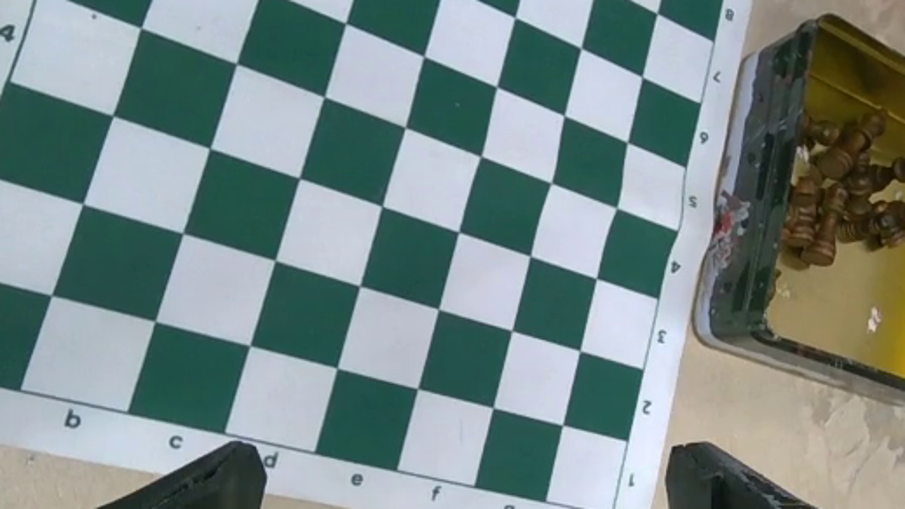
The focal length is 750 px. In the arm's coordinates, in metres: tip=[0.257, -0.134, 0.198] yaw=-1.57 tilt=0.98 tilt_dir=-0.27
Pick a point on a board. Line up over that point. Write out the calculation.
Board: at (304, 213)
Where the gripper would land: (330, 432)
Error right in the image ≈ -0.015 m
Error up in the image ≈ 0.092 m
Image right, in the arm's axes = (cos(yaw), sin(yaw)) = (cos(-1.57), sin(-1.57)) = (0.001, -1.000)
Image up, in the arm's axes = (-sin(yaw), cos(yaw)) = (1.000, 0.001)
Move = error right * image right + error up * image up = -0.015 * (0.001, -1.000) + 0.092 * (1.000, 0.001) = (0.092, 0.015) m
Target = tip + move = (0.257, -0.134) + (0.092, 0.015) = (0.349, -0.119) m
Length of the move = sqrt(0.092^2 + 0.015^2) = 0.093 m
Lined up already (within 0.02 m)? 0.093 >= 0.02, so no
